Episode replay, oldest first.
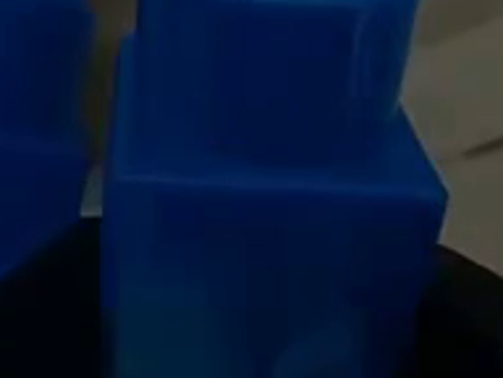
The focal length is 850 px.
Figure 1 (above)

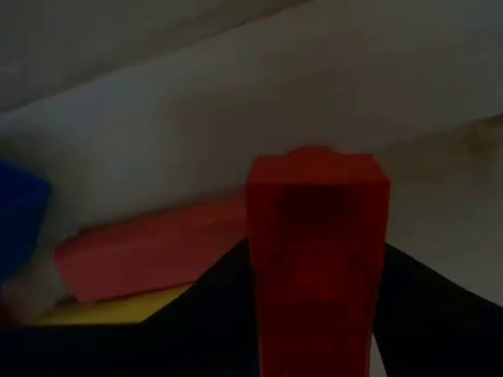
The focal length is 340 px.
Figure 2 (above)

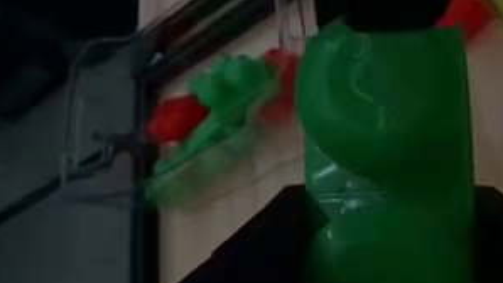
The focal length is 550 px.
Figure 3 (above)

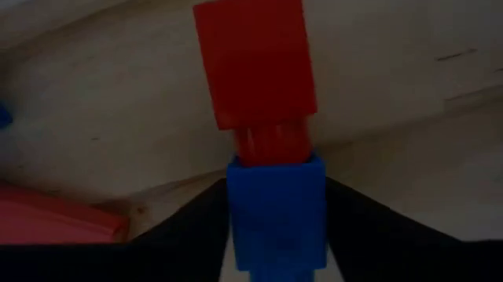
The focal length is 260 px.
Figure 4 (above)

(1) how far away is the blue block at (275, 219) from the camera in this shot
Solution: About 8.8 cm
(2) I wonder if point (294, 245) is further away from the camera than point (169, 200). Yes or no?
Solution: No
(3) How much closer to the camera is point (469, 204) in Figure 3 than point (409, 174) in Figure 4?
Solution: 2.5 cm
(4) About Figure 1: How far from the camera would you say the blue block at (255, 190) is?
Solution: About 7.9 cm
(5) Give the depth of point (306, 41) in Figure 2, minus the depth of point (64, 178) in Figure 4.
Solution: -2.8 cm
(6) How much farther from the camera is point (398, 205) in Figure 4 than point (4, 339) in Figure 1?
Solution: 4.3 cm
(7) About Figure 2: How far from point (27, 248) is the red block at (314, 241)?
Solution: About 11.1 cm
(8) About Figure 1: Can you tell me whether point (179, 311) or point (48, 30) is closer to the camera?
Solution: Point (179, 311)
